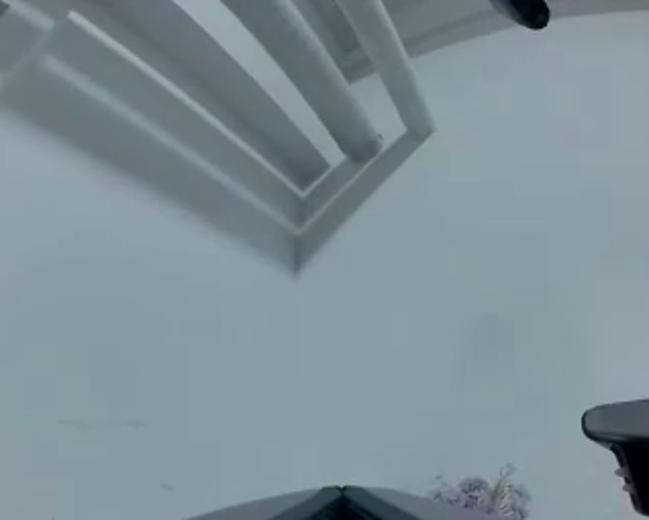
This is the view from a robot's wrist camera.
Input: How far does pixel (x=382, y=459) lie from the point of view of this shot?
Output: 656 millimeters
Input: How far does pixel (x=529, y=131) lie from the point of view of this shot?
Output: 841 millimeters
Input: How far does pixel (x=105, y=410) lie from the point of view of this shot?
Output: 466 millimeters
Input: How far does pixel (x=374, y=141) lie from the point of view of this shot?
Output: 1135 millimeters
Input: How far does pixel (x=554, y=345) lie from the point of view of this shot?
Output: 565 millimeters
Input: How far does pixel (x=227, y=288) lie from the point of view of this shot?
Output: 834 millimeters
